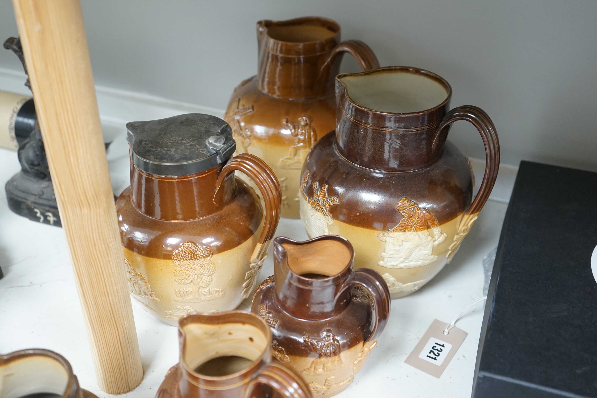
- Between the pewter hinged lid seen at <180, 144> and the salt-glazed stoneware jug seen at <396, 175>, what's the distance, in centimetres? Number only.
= 19.4
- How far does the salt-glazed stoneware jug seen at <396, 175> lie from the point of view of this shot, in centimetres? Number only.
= 77.0
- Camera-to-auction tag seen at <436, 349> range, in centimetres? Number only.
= 80.3
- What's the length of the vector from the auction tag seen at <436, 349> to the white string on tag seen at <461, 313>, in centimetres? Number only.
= 4.8
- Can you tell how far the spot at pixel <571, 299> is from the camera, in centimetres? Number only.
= 73.3
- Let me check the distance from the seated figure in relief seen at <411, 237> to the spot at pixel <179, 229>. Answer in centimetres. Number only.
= 20.8
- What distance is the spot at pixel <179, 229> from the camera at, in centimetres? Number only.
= 73.9
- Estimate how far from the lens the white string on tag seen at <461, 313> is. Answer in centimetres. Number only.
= 82.5
